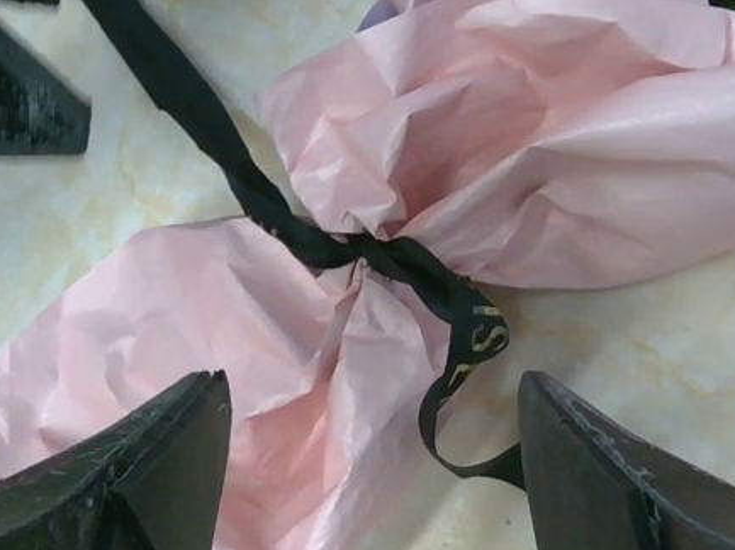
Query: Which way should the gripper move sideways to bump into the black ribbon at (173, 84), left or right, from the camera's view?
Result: left
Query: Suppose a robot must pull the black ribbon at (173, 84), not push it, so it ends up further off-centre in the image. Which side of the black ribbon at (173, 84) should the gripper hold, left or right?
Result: left
